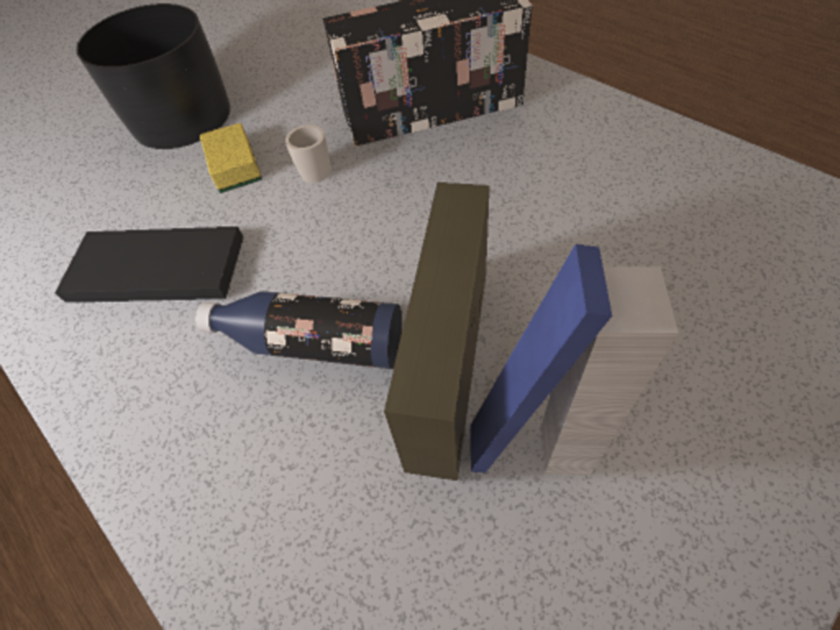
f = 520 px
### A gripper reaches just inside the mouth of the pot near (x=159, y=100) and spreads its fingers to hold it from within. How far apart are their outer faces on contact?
~0.149 meters

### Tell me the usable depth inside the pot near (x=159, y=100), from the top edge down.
~0.120 meters

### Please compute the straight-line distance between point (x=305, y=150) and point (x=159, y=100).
~0.216 meters

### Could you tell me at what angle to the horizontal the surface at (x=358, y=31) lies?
~0 deg

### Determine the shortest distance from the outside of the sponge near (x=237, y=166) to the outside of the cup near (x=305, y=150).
~0.047 meters

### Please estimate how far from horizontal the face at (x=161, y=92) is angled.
~89 deg

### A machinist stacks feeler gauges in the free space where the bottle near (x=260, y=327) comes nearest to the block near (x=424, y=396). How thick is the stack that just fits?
~0.028 meters

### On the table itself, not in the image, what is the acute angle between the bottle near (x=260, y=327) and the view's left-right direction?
~10 deg

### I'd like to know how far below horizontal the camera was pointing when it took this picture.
~56 deg

